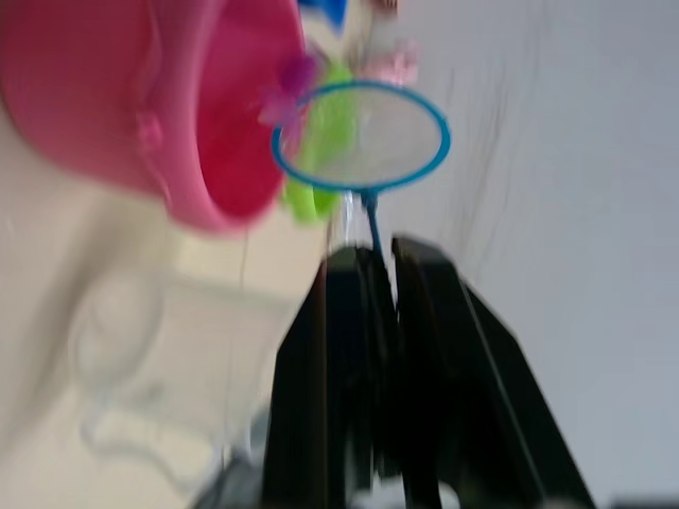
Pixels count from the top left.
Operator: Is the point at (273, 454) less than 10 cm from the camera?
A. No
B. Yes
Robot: B
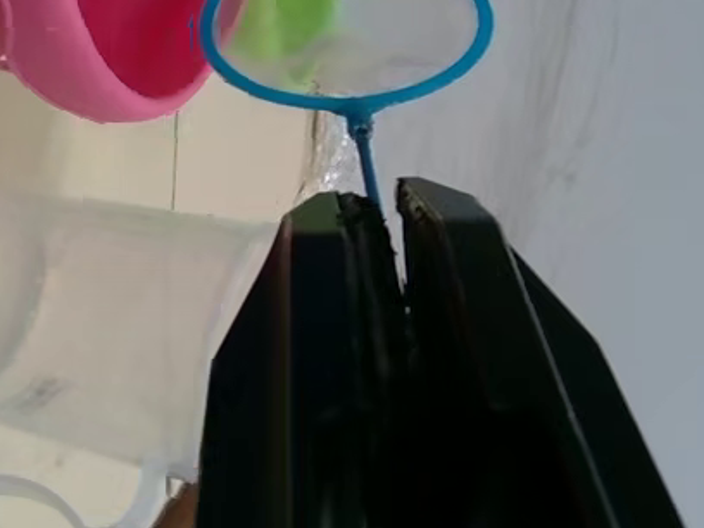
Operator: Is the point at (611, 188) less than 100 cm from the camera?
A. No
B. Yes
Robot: B
